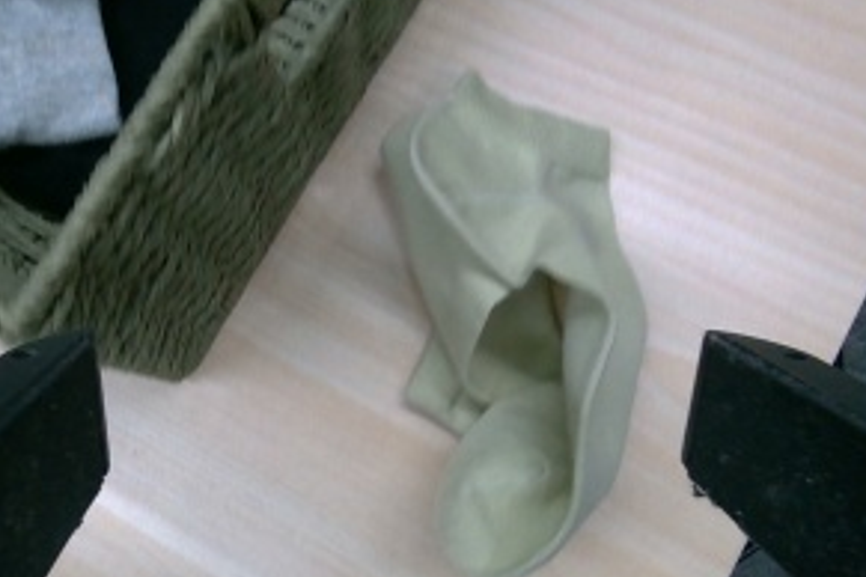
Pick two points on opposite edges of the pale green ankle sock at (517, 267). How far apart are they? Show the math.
Actual span ≈ 16.1 cm
Opposite edges: (500, 96), (546, 558)
Span in the image = √((546 - 500)² + (558 - 96)²) = 464 px
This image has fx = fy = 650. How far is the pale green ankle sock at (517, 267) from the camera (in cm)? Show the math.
Depth = focal length · actual span / span in the image = 650 · 16.1 / 464 = 22.6 cm
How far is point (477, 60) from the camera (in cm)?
25.1
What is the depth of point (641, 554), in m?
0.223
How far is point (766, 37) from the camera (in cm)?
24.1
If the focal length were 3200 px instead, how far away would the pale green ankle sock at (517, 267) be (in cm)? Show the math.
Depth = focal length · actual span / span in the image = 3200 · 16.1 / 464 = 111.0 cm
